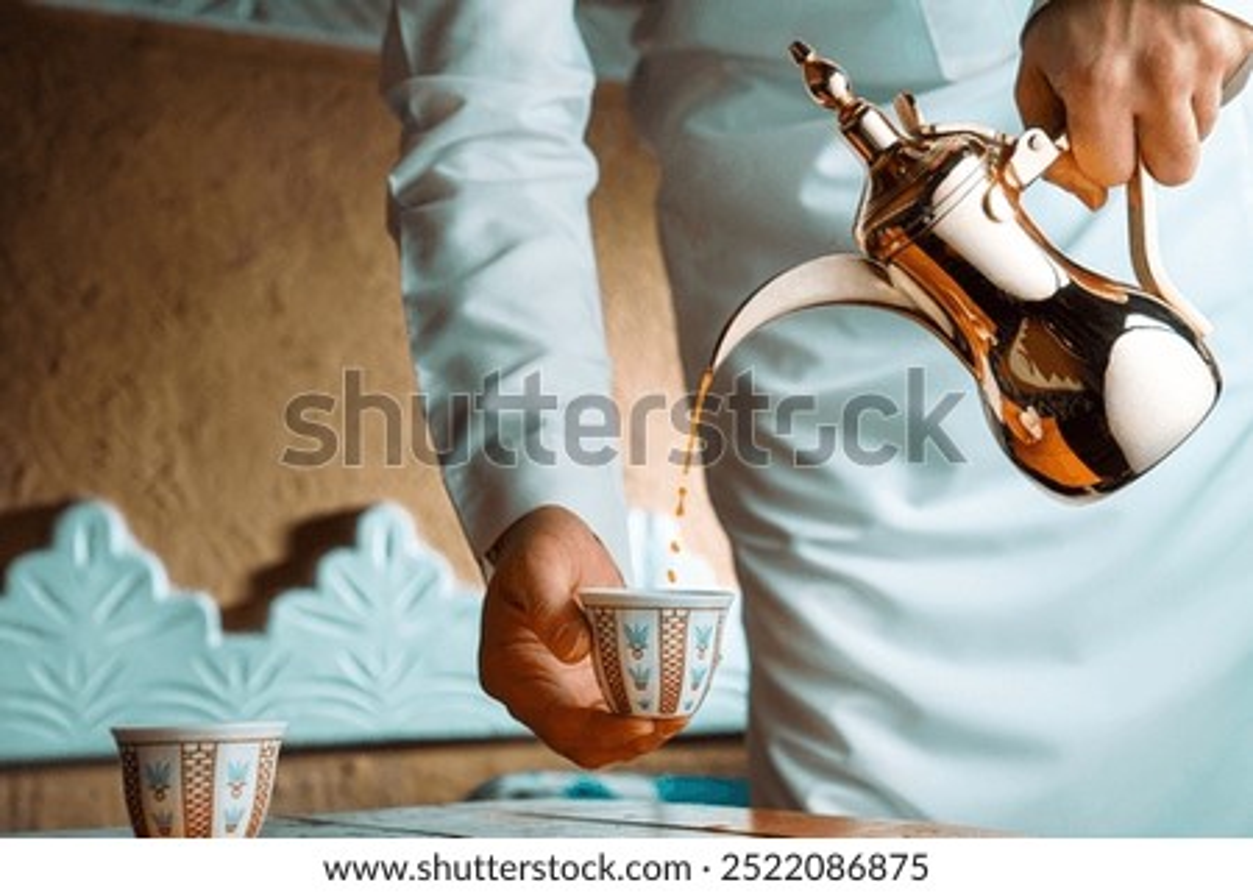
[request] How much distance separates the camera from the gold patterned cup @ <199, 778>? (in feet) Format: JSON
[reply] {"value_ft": 3.9}
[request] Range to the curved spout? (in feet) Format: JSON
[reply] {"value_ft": 3.8}
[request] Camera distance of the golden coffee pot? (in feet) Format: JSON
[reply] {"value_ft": 3.7}
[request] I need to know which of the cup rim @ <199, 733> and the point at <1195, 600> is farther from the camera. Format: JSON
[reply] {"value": "point at <1195, 600>"}
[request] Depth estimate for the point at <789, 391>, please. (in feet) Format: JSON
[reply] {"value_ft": 4.9}
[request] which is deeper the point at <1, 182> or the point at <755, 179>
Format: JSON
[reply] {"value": "point at <1, 182>"}
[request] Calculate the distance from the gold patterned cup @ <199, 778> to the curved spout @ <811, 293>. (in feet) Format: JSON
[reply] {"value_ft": 1.1}
